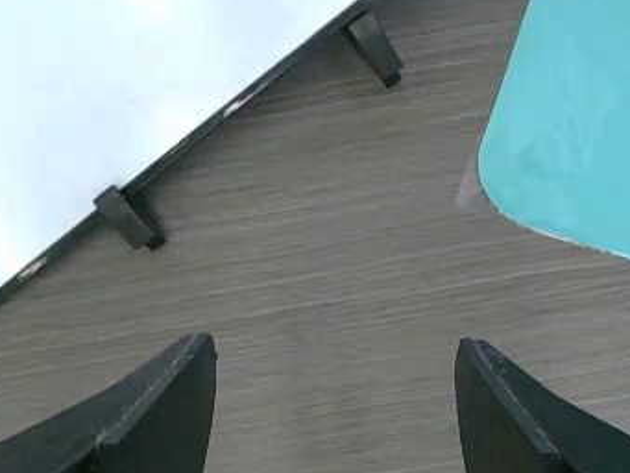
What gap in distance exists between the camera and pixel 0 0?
0.328 metres

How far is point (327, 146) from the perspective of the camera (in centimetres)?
38.1

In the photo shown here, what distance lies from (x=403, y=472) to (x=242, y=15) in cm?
22.4

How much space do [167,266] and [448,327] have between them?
14.3 centimetres

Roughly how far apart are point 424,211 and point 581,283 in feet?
0.275

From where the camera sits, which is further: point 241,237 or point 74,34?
point 241,237

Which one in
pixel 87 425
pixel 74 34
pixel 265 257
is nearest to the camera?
pixel 87 425

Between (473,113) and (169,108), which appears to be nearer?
(169,108)

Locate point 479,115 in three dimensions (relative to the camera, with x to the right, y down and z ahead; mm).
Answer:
(86, -63, 378)

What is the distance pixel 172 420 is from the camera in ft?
0.382

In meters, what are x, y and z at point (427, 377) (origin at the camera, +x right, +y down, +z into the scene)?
(0.053, 0.066, 0.335)

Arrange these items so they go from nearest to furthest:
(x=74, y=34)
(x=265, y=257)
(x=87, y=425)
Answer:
(x=87, y=425)
(x=74, y=34)
(x=265, y=257)

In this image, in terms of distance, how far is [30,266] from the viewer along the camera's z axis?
36.0 centimetres

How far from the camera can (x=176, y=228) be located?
37.4 cm

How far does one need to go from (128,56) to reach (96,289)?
0.115m

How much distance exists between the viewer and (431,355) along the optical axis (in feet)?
1.109

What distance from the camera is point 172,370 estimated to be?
0.400 feet

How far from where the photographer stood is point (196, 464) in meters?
0.136

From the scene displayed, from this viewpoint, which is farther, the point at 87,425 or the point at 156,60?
the point at 156,60

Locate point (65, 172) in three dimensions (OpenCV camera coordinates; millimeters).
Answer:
(-118, -30, 348)

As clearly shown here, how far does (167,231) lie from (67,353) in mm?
78

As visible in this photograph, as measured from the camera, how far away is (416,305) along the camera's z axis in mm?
347

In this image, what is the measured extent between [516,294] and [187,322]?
0.160m
